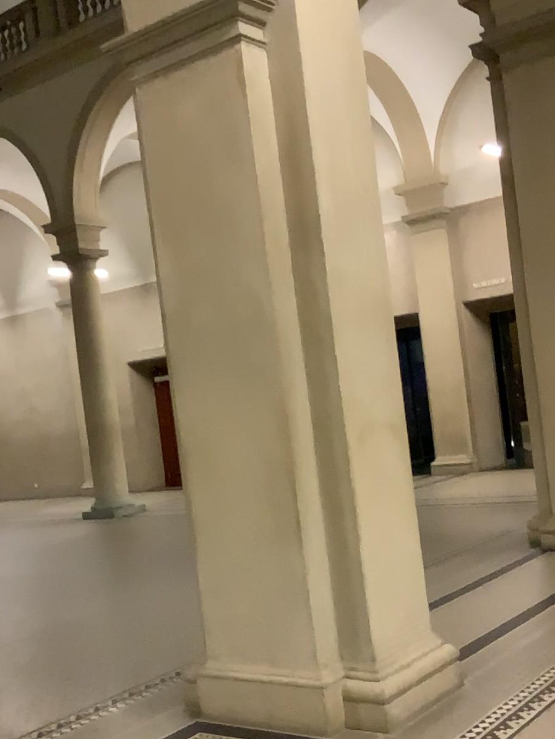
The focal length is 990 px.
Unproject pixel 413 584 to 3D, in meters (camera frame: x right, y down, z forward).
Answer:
(0.64, 1.02, 4.64)

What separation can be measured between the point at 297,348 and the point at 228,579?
44.1 inches

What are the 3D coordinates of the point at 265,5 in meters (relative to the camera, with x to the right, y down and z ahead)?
(-0.05, -1.61, 4.47)

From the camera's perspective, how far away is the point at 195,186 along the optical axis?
4.52 meters

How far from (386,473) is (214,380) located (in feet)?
2.98

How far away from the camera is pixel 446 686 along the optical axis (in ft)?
14.9

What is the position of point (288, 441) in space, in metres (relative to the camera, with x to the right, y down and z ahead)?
(0.05, 0.32, 4.36)

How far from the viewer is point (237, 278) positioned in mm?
4420

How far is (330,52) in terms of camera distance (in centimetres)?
460

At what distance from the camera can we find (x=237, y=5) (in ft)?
14.6

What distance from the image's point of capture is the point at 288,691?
4.33m

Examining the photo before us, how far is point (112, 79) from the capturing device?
4.82 meters

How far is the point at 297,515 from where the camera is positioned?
14.3 feet

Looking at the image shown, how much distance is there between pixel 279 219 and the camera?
14.4 feet
